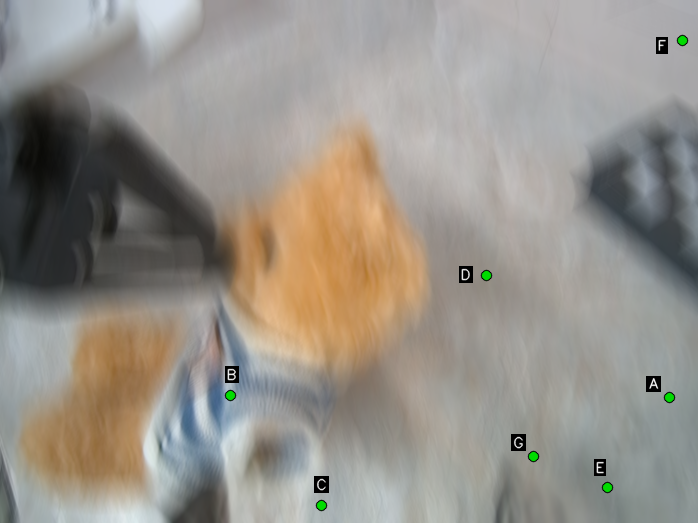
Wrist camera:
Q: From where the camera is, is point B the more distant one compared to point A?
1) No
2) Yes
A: 1
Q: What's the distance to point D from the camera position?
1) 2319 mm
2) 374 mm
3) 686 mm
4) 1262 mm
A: 2
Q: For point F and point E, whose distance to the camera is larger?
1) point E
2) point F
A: 2
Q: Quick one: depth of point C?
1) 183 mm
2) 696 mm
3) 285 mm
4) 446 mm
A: 3
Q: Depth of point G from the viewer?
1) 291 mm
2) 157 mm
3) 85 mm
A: 1
